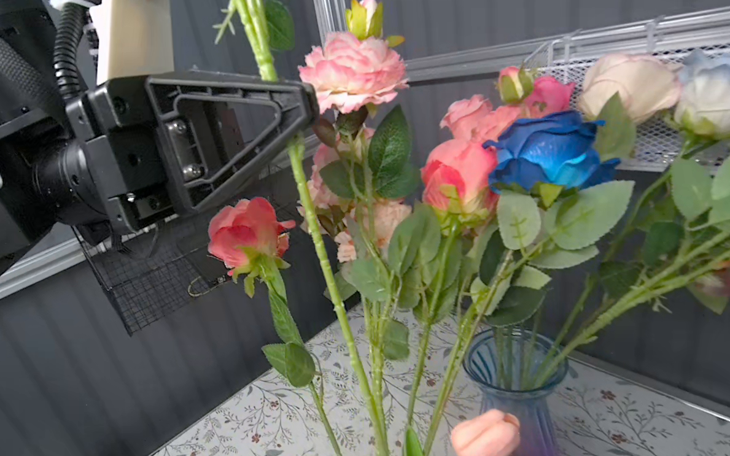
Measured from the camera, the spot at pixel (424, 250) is 35.2 centimeters away.
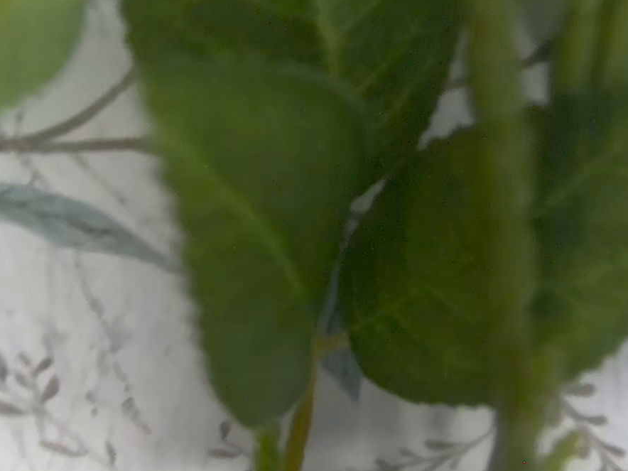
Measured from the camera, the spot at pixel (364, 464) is 9.6 centimeters away.
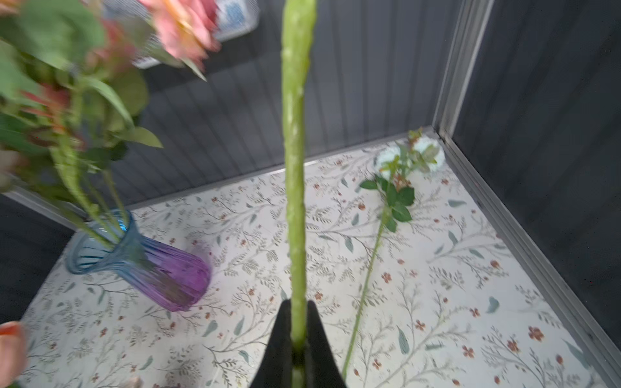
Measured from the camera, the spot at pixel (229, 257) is 50.5 centimeters away.
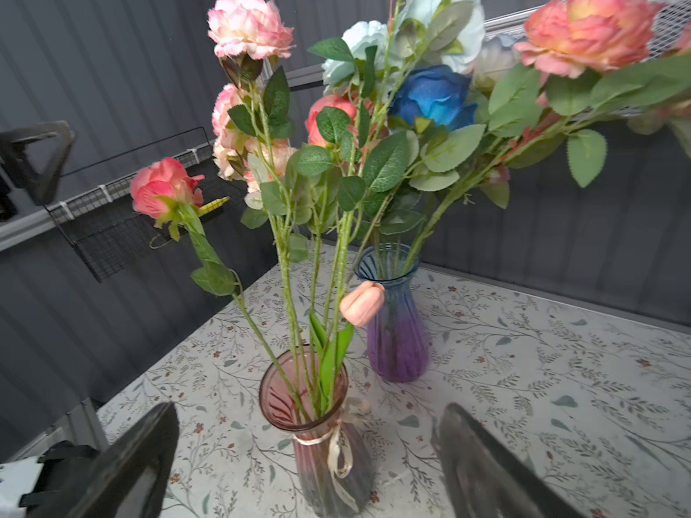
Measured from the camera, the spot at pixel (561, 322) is 60.1 centimeters away.
